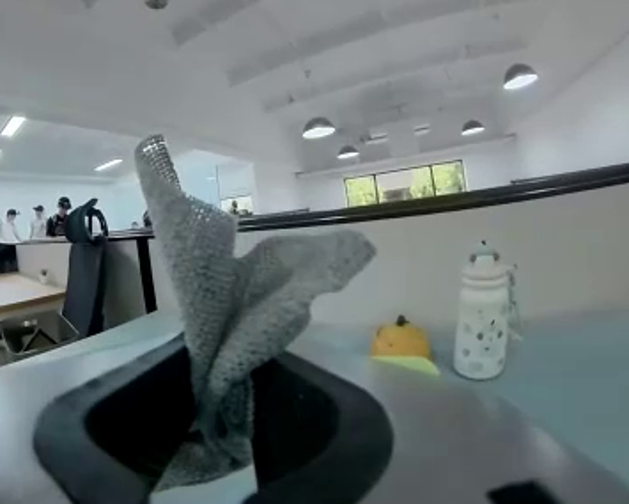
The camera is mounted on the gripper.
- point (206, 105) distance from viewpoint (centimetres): 337.3
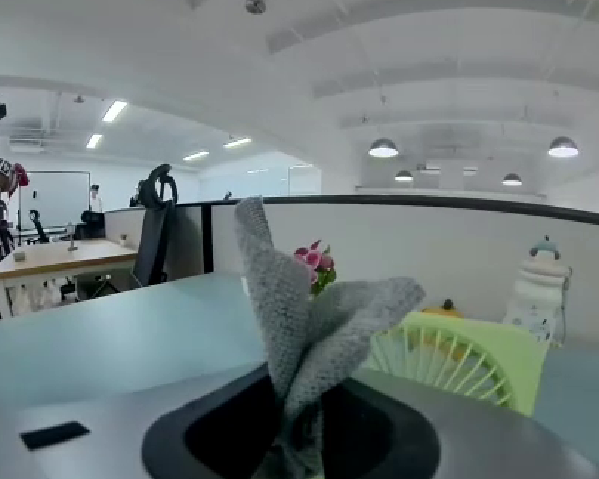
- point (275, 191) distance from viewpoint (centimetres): 566.7
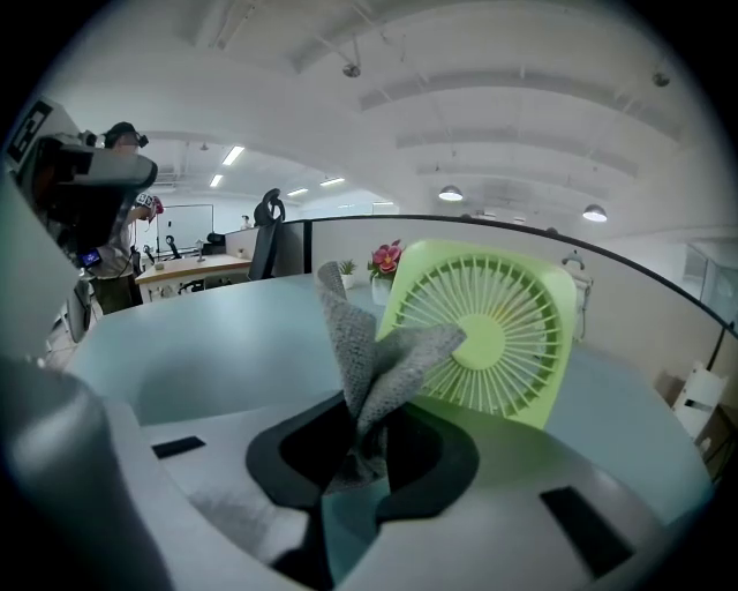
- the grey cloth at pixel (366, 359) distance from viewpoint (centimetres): 7.5
